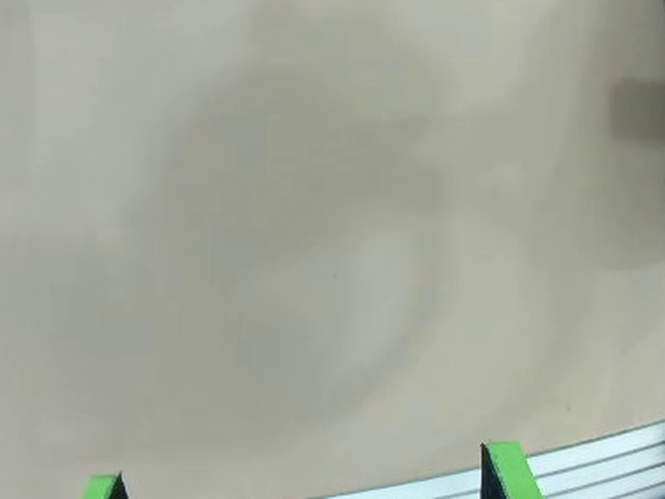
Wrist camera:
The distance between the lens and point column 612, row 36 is 31 cm.
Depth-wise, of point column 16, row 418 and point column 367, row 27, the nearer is point column 367, row 27.
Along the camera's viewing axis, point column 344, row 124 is 31 cm out.
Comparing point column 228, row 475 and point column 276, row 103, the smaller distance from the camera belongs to point column 276, row 103.
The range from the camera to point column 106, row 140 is 30 cm.
